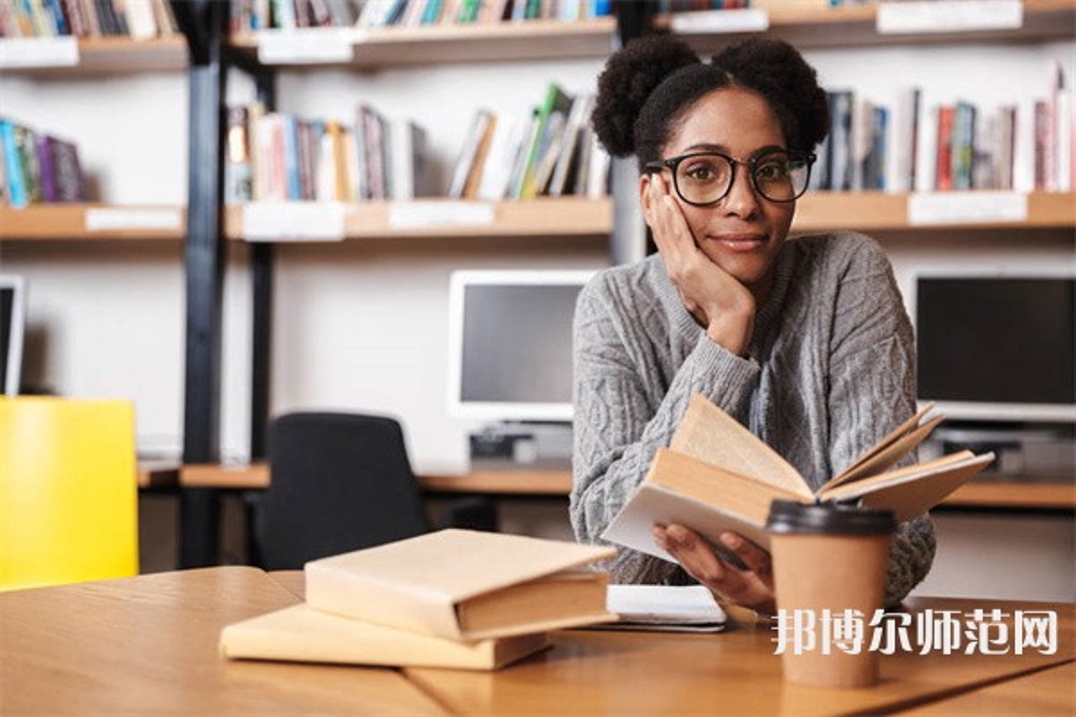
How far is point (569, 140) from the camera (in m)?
3.078
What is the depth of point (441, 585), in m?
0.938
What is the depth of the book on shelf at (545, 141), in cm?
308.0
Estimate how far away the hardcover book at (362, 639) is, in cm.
92.5
